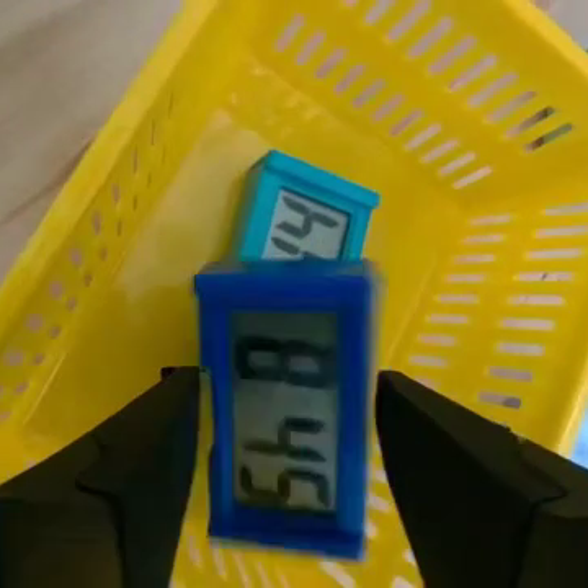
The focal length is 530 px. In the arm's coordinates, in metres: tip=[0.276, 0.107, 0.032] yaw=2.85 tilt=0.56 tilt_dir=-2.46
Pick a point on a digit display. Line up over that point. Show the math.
Digit display: pixel (288, 409)
Spot straight below the gripper: (285, 392)
Error right in the picture ≈ -0.001 m
Error up in the picture ≈ -0.003 m
Picture right, in the arm's axes = (cos(yaw), sin(yaw)) = (cos(2.85), sin(2.85)) = (-0.958, 0.287)
Picture up, in the arm's axes = (-sin(yaw), cos(yaw)) = (-0.287, -0.958)
Move = error right · picture right + error up · picture up = -0.001 · (-0.958, 0.287) + (-0.003) · (-0.287, -0.958) = (0.002, 0.003) m
Target = tip + move = (0.276, 0.107) + (0.002, 0.003) = (0.278, 0.110) m
Length of the move = √(0.002² + 0.003²) = 0.004 m
Lined up before the move (within 0.02 m)? 0.004 < 0.02, so yes
